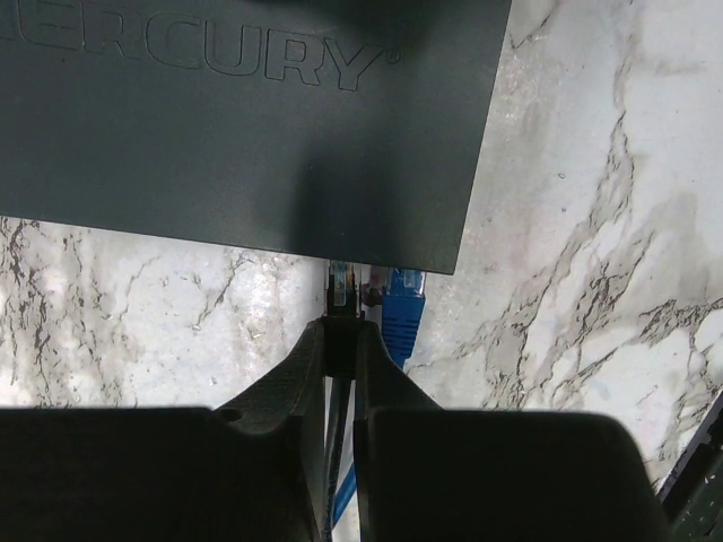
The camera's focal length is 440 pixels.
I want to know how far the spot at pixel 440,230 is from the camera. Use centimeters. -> 12.3 cm.
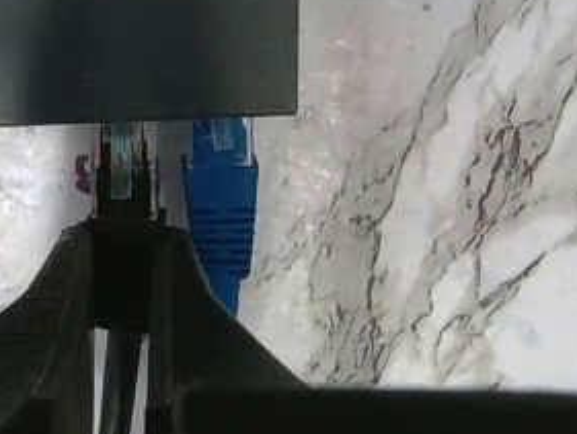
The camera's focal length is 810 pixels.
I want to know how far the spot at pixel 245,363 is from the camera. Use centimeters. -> 8.7 cm.
